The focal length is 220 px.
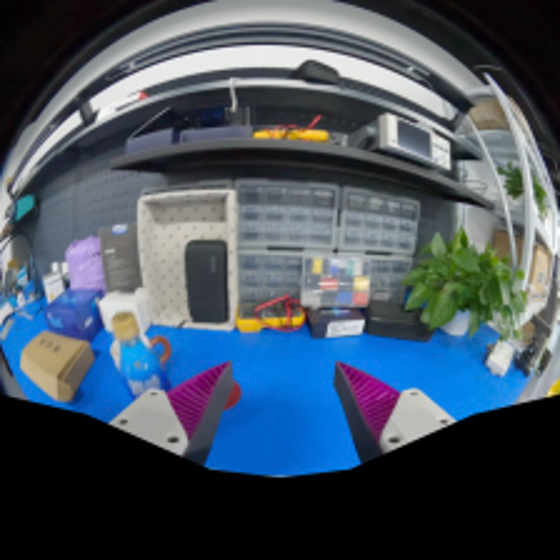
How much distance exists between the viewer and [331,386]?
1.267 ft

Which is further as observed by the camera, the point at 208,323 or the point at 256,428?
the point at 208,323

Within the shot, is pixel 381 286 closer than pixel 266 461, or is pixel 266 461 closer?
pixel 266 461

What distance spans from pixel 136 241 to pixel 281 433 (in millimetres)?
594

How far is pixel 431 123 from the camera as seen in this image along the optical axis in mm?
382

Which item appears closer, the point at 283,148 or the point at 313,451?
the point at 313,451

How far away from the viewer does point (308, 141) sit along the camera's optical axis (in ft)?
1.231

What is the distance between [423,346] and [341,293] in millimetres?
290

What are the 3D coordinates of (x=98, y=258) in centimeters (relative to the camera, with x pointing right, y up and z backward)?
(-58.1, 6.4, -50.5)

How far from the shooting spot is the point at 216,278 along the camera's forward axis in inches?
20.05

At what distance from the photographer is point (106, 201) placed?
63.8 cm

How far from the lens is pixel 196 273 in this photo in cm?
50.0

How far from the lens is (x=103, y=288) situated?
0.509 m

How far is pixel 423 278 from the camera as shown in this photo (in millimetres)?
543

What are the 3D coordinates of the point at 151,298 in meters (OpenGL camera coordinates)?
(-0.357, -0.055, -0.523)

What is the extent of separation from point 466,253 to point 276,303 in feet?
1.761

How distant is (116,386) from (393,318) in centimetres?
67.6

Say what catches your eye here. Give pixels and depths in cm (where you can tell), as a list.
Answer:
- tan box (53, 366)
- dark door (188, 258): 48.4 cm
- leafy green plant (466, 281): 41.1 cm
- purple container (88, 263)
